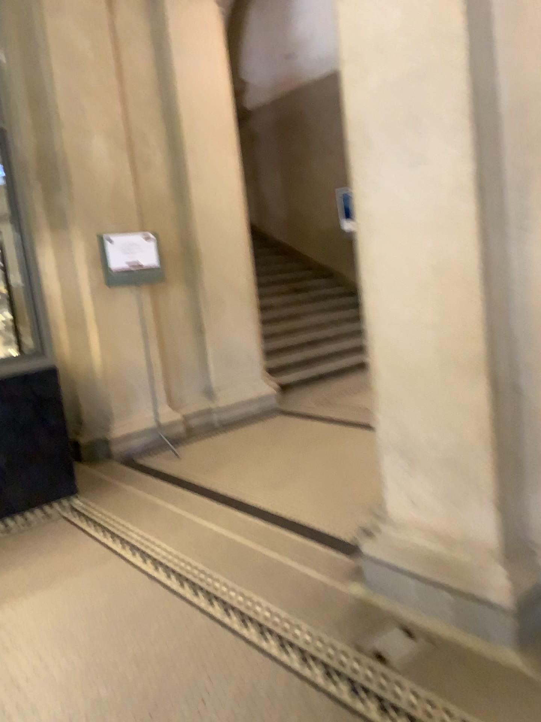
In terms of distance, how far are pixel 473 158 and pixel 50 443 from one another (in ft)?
10.8

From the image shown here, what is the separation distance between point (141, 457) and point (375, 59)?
3.65 meters

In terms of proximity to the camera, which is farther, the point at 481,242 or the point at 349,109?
the point at 349,109

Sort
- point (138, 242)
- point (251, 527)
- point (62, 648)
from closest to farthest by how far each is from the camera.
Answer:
point (62, 648)
point (251, 527)
point (138, 242)

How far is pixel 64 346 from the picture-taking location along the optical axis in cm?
498

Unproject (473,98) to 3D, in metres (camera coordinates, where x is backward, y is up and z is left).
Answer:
(-1.91, 0.82, -0.64)

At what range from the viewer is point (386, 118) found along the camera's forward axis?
2.16 m

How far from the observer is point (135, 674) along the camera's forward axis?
7.27 ft

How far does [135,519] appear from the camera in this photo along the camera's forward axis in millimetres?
3715

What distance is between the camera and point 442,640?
220 cm

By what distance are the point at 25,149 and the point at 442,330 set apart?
10.4 ft

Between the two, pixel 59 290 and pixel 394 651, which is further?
pixel 59 290

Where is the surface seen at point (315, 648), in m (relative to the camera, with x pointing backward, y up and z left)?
(-2.24, -1.07, -0.16)

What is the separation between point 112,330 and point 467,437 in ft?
11.5

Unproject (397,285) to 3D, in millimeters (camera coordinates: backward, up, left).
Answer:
(-2260, 277, -470)

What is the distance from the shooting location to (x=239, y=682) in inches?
82.8

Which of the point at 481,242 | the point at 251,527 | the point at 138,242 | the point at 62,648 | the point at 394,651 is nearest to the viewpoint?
the point at 481,242

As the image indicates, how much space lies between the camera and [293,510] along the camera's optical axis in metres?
3.54

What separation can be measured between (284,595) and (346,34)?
229 cm

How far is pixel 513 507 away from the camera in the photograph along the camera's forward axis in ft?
6.88

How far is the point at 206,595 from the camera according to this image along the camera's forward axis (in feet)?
8.91

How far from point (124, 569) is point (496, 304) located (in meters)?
2.22

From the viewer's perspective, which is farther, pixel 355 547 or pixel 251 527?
pixel 251 527
